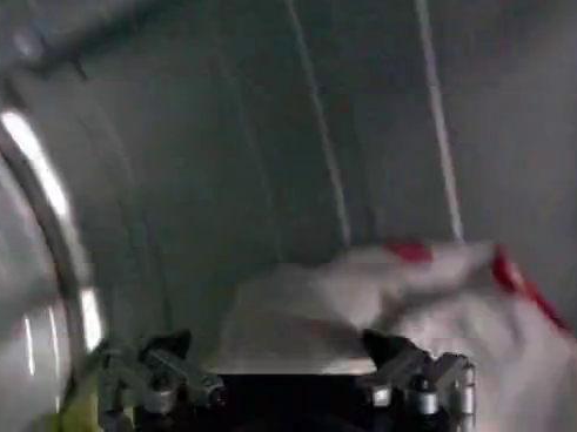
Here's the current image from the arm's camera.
the surface at (567, 245) z-depth:
29.7 cm
the surface at (556, 298) depth from viewpoint:
29.0 cm
viewer distance to the surface at (541, 269):
29.9 cm
